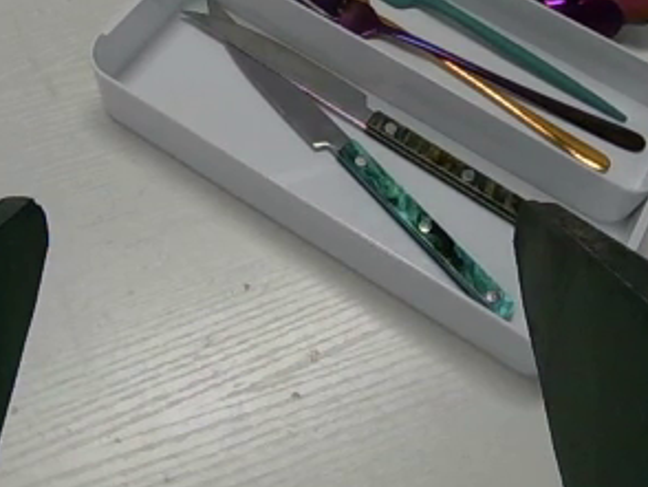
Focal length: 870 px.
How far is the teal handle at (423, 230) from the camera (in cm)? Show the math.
True size ≈ 11.7 cm
Opposite edges: (341, 148), (510, 318)
Apparent size = √((510 − 341)² + (318 − 148)²) = 240 px
Distance from the camera = focal length × true size ÷ apparent size = 870 × 11.7 ÷ 240 = 42.4 cm
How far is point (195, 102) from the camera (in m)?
0.456
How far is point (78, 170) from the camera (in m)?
0.435
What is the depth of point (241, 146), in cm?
44.4
